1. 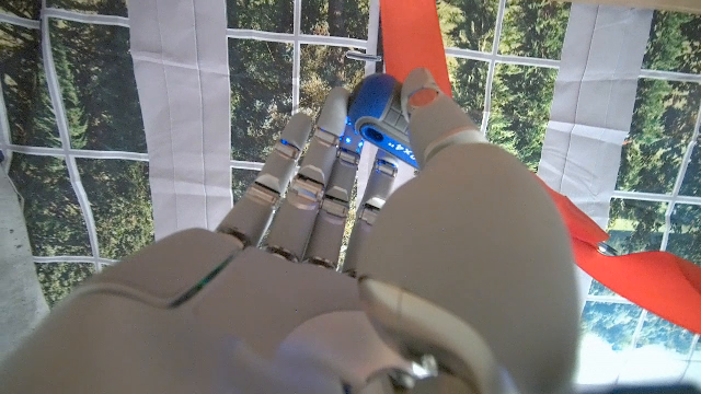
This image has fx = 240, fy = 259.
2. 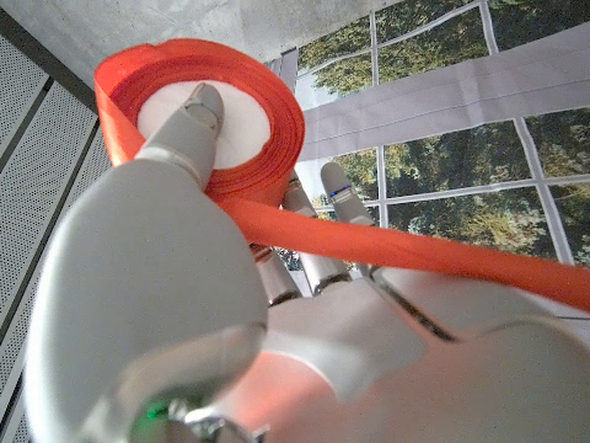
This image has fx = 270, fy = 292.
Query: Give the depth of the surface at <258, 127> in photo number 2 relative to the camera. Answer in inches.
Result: From the lens, the surface at <258, 127> in photo number 2 is about 4.9 in away.
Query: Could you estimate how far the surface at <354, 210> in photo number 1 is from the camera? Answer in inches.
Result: The surface at <354, 210> in photo number 1 lies at roughly 18.0 in from the camera.
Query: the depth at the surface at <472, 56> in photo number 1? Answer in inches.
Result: From the look of it, the surface at <472, 56> in photo number 1 is 16.1 in from the camera.
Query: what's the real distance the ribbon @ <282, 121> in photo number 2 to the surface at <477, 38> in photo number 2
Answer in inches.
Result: The distance from the ribbon @ <282, 121> in photo number 2 to the surface at <477, 38> in photo number 2 is 25.6 in.
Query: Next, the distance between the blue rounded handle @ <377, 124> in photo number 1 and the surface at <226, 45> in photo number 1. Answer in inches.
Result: The Euclidean distance from the blue rounded handle @ <377, 124> in photo number 1 to the surface at <226, 45> in photo number 1 measures 16.4 in.
